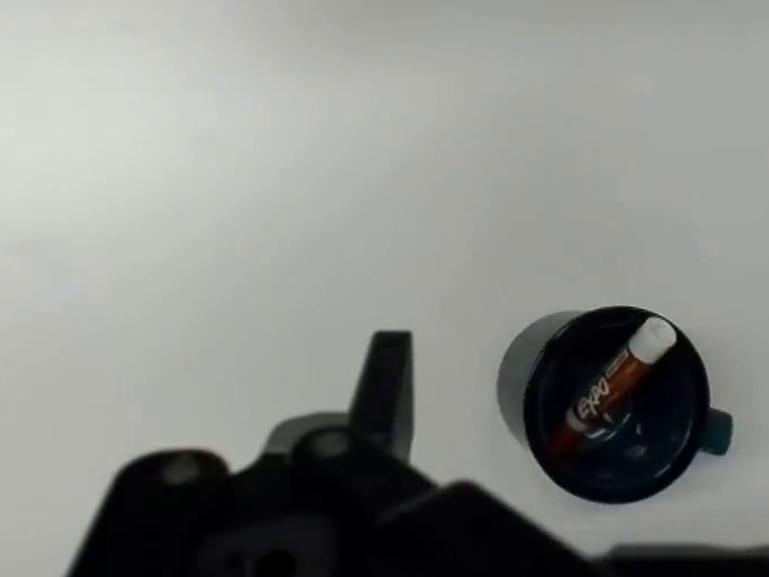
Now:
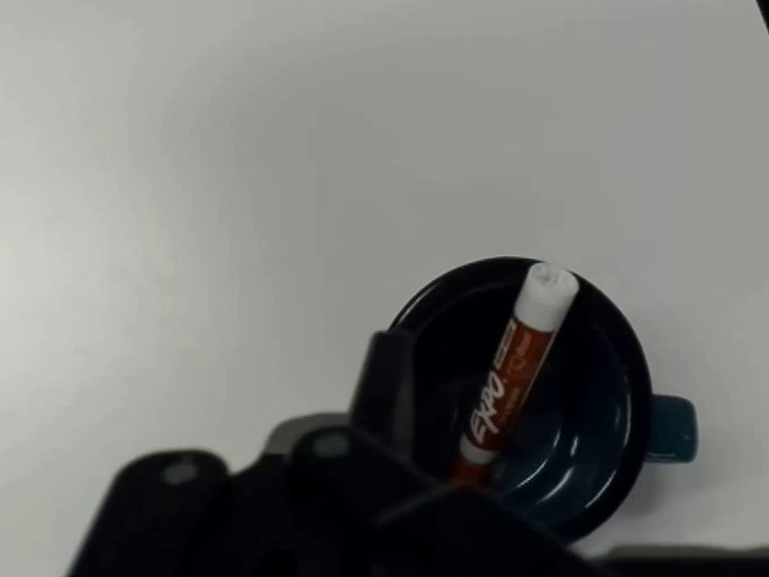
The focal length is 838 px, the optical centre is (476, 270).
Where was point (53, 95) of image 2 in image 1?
[302, 112]
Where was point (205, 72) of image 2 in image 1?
[413, 107]
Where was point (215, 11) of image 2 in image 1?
[425, 59]
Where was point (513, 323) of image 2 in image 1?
[626, 352]
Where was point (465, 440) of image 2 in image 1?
[571, 415]
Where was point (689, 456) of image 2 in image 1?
[722, 452]
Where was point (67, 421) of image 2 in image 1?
[295, 355]
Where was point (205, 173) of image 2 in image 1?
[405, 186]
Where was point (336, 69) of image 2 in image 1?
[509, 116]
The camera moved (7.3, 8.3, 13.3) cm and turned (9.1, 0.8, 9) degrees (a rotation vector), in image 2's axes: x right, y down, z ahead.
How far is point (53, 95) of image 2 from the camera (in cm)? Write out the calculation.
In image 1: (302, 112)
Lens distortion: small
Without the rotation = (302, 112) rotated by (-9.1, -0.8, -9) degrees = (280, 276)
Disparity in x = 280 − 53 = 227 px
Pixels from centre = 280 − 476 = -196 px
Depth = (focal length × move right − pixels from centre × move ahead) / disparity = (838 × 7.3 − (-196) × 13.3) / 227 = (6117.4 − (-2606.8)) / 227 = 8724.2 / 227 = 38.4 cm
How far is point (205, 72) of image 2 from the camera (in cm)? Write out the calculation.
In image 1: (413, 107)
Lens distortion: small
Without the rotation = (413, 107) rotated by (-9.1, -0.8, -9) degrees = (388, 254)
Disparity in x = 388 − 205 = 183 px
Pixels from centre = 388 − 476 = -88 px
Depth = (focal length × move right − pixels from centre × move ahead) / disparity = (838 × 7.3 − (-88) × 13.3) / 183 = (6117.4 − (-1170.4)) / 183 = 7287.8 / 183 = 39.8 cm
